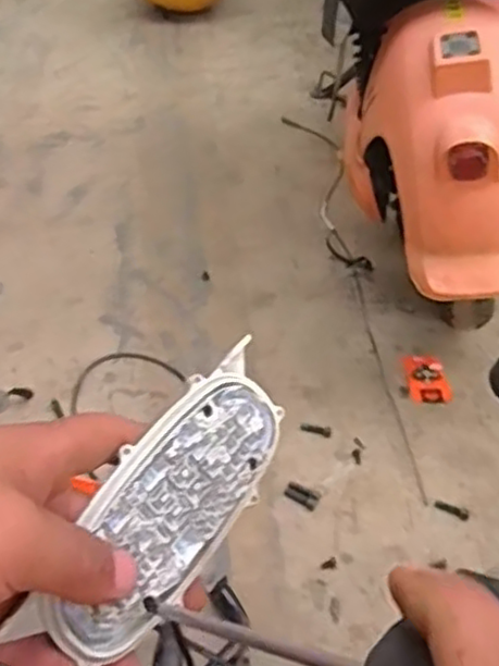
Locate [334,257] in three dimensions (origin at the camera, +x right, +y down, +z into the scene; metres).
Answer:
(0.129, -0.116, 1.111)

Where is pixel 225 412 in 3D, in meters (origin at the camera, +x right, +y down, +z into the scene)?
(-0.011, 0.034, 0.322)

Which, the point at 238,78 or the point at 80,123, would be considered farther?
the point at 238,78

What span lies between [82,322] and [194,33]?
0.925 metres

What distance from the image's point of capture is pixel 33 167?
122.9 centimetres

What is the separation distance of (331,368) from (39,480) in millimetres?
735

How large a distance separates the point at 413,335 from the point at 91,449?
2.576ft

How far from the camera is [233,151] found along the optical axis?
1292 millimetres

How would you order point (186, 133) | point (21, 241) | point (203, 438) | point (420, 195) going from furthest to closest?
1. point (186, 133)
2. point (21, 241)
3. point (420, 195)
4. point (203, 438)

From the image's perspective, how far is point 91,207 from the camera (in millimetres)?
1163

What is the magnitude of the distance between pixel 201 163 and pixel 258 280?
0.308 m

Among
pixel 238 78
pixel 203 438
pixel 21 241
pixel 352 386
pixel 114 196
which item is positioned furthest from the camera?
pixel 238 78

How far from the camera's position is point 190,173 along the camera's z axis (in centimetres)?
124.3

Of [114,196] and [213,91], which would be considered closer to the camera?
[114,196]

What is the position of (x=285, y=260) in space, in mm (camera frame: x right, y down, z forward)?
(54, -109, 1095)

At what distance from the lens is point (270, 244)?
111.9 cm

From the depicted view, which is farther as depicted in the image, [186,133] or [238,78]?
[238,78]

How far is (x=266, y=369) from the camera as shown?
959 millimetres

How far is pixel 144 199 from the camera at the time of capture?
119.3cm

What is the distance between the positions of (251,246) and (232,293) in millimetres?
101

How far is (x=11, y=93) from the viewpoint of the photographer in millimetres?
1390

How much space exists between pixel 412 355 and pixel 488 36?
42.3 centimetres

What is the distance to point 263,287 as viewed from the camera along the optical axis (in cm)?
105.6
